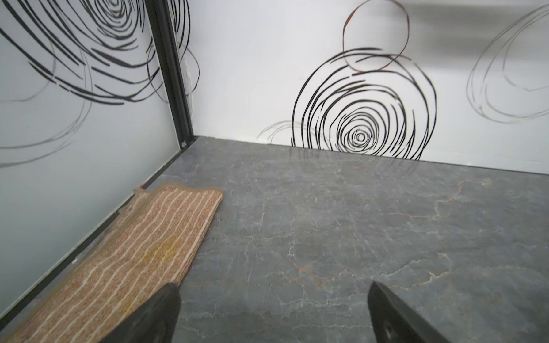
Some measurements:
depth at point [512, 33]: 36.2 cm
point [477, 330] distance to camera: 19.2 cm
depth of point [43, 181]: 25.6 cm
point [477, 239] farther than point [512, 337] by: 9.0 cm
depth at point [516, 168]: 45.7 cm
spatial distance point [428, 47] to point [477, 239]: 32.8 cm
